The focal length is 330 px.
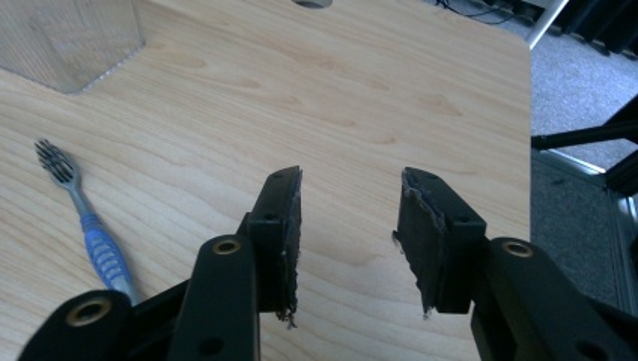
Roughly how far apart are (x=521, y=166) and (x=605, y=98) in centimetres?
178.3

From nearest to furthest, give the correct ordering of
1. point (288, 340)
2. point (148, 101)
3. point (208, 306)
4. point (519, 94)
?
point (208, 306)
point (288, 340)
point (148, 101)
point (519, 94)

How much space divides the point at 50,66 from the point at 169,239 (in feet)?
0.466

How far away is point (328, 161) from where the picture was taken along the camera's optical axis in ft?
0.757

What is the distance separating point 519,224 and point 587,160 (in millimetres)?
1358

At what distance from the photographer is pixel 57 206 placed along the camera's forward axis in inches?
7.16

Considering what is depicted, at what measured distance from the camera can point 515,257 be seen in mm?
64

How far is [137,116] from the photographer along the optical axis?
22.8 cm

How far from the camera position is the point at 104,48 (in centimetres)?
23.6

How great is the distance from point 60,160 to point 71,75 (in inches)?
2.70

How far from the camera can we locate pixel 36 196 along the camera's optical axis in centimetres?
18.3

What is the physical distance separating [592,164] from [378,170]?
1.413 metres

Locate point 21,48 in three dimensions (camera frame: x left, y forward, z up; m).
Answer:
(0.186, 0.205, 0.083)

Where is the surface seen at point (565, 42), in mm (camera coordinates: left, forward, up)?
(-1365, 1797, 761)

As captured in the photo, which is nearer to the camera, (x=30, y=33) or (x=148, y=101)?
(x=30, y=33)

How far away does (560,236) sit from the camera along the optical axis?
102.3 cm

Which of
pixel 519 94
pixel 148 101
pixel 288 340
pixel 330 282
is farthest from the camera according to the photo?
pixel 519 94

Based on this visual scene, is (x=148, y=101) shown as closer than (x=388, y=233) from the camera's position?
No

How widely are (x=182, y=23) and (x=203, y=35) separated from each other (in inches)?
1.01

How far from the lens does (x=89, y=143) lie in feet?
0.686

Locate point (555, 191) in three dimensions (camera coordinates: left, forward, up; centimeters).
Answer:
(-82.6, 112.9, -4.1)

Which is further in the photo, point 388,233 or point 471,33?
point 471,33

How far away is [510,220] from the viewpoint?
22.6cm
